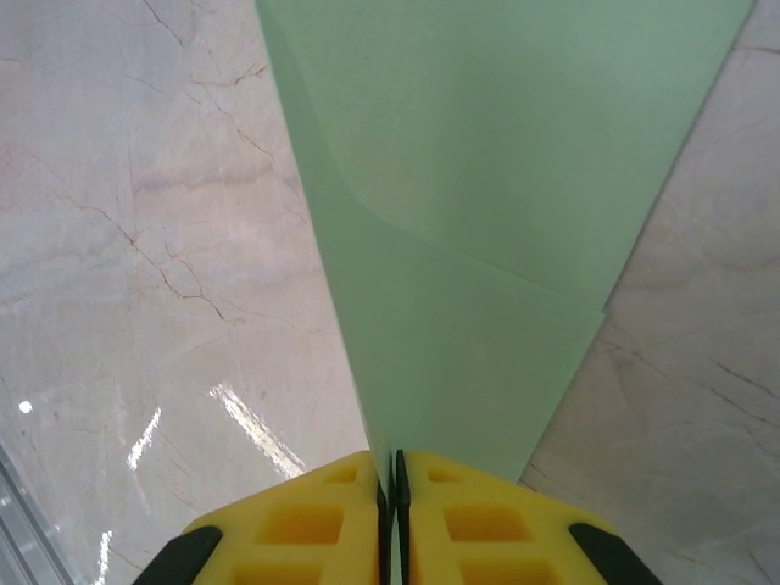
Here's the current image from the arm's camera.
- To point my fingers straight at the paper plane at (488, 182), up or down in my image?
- Up
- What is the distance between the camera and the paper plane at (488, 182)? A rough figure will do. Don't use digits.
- Ten centimetres
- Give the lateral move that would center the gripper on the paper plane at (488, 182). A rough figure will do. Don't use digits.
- Right by two centimetres
